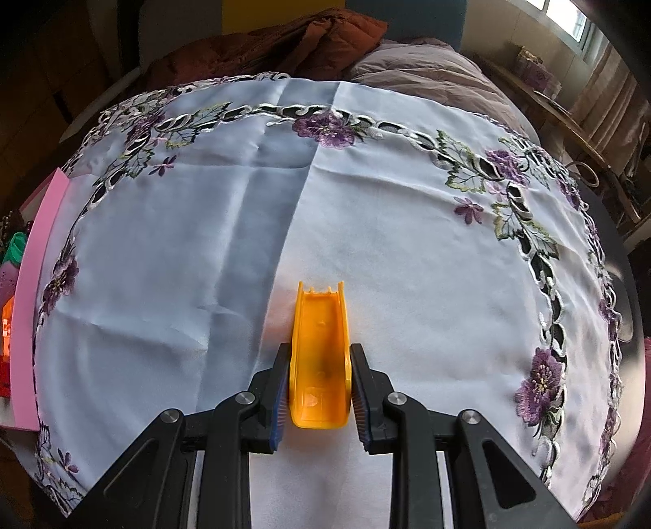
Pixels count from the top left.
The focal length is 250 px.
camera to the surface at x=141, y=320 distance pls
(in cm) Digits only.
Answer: 12.7
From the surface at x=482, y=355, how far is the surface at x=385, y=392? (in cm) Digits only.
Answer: 9.0
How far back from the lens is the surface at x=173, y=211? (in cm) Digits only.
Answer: 15.9
